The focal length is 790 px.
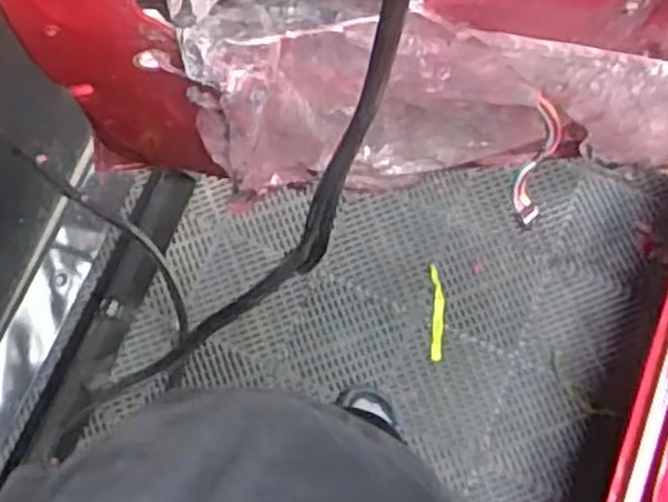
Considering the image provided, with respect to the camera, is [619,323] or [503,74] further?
[619,323]

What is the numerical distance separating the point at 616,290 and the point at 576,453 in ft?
1.04

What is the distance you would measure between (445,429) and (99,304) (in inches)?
26.77

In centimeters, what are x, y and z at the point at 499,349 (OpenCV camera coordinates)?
(30.8, 18.3, 153.6)

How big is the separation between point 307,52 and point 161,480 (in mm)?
504

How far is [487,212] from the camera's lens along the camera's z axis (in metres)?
1.58

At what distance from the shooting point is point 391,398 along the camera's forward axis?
148.9 centimetres

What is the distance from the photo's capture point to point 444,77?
2.709 ft

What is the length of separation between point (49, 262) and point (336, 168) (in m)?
1.36

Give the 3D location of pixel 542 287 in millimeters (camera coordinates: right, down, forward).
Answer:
(395, 67, 1567)

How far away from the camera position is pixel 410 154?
104.7 cm

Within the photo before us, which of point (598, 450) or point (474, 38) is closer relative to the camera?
point (474, 38)

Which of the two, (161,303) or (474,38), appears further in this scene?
(161,303)

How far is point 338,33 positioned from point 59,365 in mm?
944

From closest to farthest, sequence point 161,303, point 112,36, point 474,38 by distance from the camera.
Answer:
point 112,36 → point 474,38 → point 161,303

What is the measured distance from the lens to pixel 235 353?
1494 millimetres

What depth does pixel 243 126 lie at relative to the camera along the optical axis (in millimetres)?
795

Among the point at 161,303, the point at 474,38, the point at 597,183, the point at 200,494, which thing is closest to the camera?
the point at 200,494

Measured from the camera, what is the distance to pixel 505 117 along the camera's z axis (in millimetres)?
992

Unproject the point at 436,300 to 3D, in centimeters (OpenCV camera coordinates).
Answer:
(19.3, 9.3, 154.7)

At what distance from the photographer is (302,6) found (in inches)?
30.48

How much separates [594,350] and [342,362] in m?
0.47

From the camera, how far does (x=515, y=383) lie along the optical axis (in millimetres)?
1526
